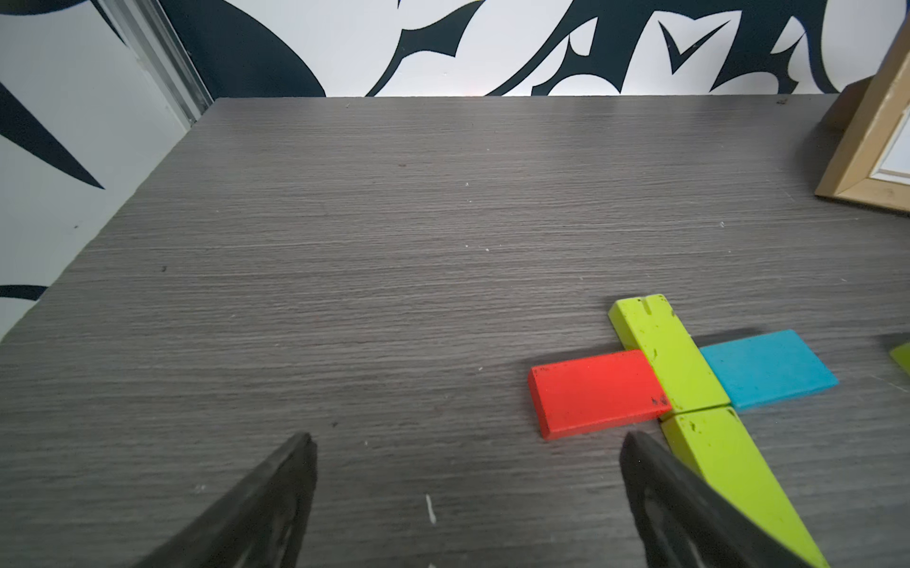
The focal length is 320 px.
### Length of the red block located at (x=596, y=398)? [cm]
Somewhere around 6.5 centimetres.

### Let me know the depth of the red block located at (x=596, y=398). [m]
About 0.153 metres.

